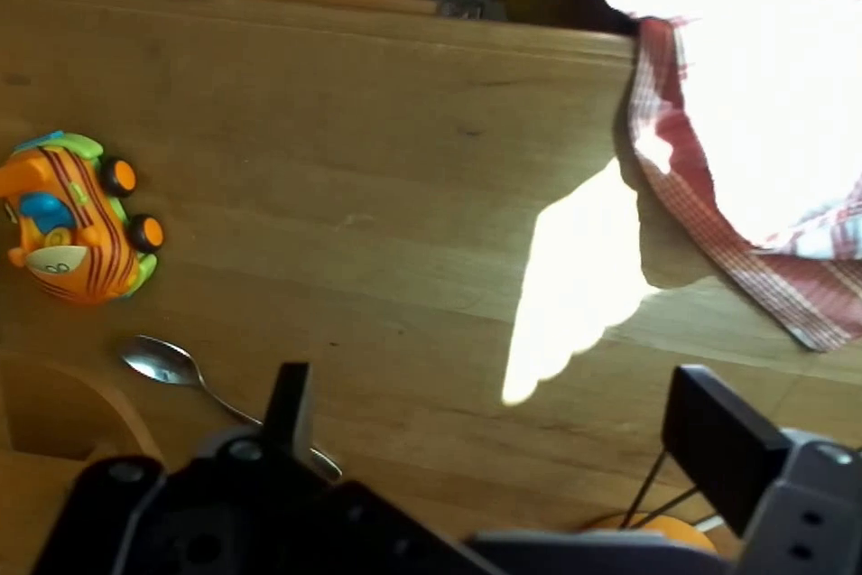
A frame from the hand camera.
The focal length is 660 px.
Sliding the toy car at pixel 81,226 over to the spoon at pixel 163,360 would move it in the image in this vertical direction: down.
For horizontal centring in the image, the toy car at pixel 81,226 has to move to the right.
